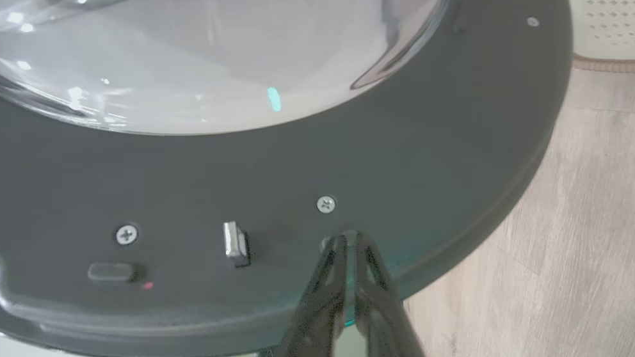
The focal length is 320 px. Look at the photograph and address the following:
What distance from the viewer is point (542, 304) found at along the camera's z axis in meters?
0.57

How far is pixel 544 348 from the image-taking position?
56.3 cm

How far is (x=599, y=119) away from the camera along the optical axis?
1.458ft

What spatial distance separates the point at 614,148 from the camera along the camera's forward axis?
0.42 meters

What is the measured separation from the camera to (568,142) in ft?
1.65

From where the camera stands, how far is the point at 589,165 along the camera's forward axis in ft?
1.51

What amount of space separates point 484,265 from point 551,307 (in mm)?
223

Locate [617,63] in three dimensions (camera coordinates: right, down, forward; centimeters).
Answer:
(28.2, -11.1, 27.3)

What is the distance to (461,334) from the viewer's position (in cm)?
89.9

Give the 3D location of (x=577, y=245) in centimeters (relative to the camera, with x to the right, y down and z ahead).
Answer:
(45.2, 11.3, 48.5)

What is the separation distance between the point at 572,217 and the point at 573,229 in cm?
2.1

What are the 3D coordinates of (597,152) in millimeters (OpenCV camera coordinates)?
(438, -44, 448)

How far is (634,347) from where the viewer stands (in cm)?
38.0

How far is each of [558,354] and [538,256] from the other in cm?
19.6

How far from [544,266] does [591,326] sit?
0.13 meters

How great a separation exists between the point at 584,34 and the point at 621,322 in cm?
42.8

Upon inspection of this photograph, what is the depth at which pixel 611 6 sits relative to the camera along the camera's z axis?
33.3 cm
